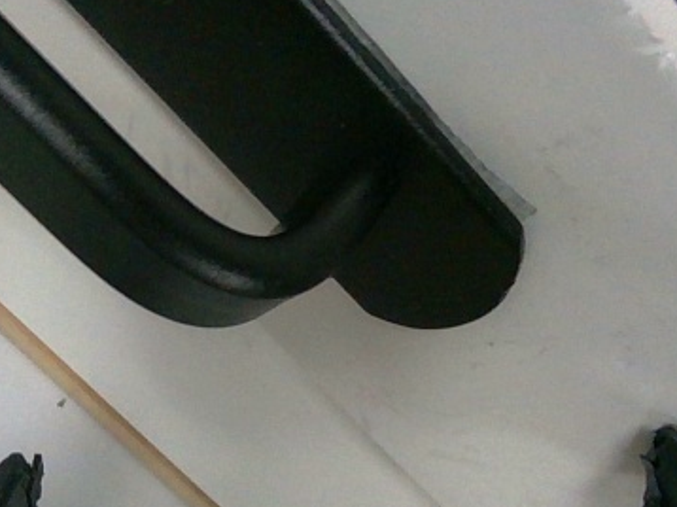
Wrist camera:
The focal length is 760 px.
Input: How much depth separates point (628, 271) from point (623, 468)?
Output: ~0.024 m.
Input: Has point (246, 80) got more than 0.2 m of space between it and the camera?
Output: Nope.
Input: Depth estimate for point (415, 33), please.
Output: ~0.089 m.
